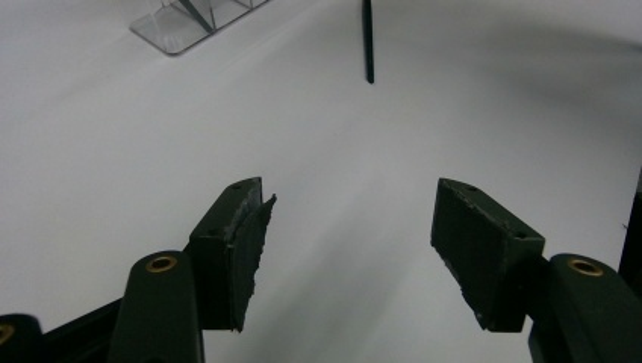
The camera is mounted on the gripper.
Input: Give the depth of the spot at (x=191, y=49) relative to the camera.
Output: about 257mm
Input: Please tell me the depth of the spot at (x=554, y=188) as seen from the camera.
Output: about 211mm
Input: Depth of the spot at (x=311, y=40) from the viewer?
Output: about 271mm
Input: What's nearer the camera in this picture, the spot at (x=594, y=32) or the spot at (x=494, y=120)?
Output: the spot at (x=494, y=120)
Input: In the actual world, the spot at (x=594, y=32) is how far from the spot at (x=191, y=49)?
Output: about 358mm
